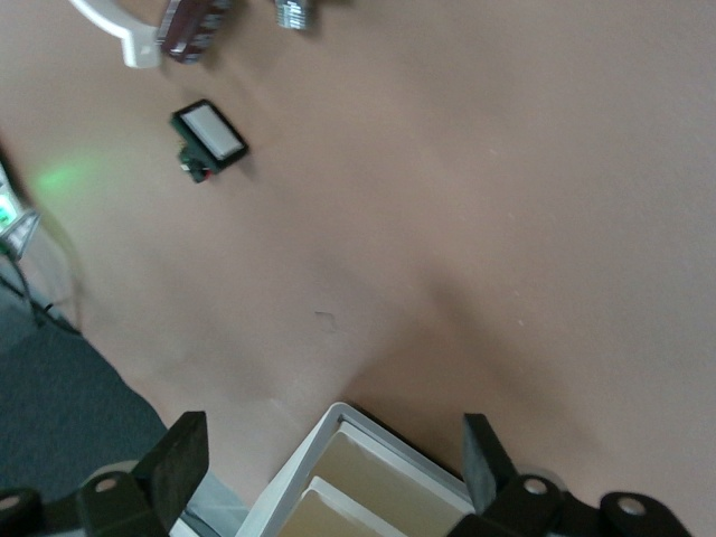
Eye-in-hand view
- Which lies at a shorter distance from the camera: pixel x=226, y=46 or pixel x=106, y=58?
= pixel x=226, y=46
- Which is nearer to the camera, would you say: pixel x=266, y=167 or pixel x=658, y=34?
= pixel x=658, y=34
- Need to know how much deeper pixel x=613, y=370 is than pixel x=690, y=253. (Unit: cm) Just the number.
= 6
